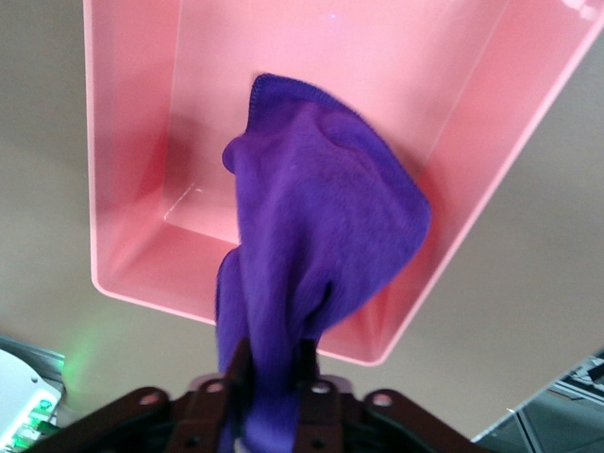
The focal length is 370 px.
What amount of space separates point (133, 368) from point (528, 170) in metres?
0.533

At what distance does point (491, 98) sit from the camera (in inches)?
9.66

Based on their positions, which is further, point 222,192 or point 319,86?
point 222,192

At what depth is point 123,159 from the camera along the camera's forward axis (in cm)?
25.9

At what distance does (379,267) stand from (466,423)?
467 millimetres

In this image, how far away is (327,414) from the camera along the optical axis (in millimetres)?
100

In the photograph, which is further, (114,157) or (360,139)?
(360,139)

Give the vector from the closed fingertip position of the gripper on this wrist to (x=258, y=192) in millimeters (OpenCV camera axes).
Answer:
(-13, -79, 28)

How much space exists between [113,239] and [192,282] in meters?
0.072

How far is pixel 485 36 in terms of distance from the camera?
0.263 m

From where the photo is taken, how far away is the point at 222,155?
0.319 metres

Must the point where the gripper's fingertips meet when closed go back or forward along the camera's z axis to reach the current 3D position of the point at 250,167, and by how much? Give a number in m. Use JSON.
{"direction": "forward", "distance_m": 0.046}

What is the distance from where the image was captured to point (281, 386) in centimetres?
13.7

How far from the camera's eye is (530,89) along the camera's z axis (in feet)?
0.680

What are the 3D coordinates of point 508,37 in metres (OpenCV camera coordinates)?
(0.137, -0.129, 0.244)

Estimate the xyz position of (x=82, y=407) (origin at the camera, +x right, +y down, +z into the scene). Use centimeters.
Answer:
(-35.0, 28.3, 57.0)

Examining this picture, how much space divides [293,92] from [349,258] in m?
0.174

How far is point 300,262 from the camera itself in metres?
0.161

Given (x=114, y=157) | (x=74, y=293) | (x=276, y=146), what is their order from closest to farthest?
(x=276, y=146), (x=114, y=157), (x=74, y=293)

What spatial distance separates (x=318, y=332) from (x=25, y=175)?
1.165ft

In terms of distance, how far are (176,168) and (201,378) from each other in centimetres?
25.1

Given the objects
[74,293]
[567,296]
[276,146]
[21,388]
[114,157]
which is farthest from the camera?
[21,388]

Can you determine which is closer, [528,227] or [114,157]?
[114,157]

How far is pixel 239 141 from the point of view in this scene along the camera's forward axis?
28.2 cm

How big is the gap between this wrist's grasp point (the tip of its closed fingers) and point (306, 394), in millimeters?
52

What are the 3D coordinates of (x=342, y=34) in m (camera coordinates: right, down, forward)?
(0.028, -0.144, 0.269)

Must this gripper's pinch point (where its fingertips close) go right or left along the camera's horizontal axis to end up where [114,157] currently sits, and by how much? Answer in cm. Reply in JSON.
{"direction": "left", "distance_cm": 11.8}
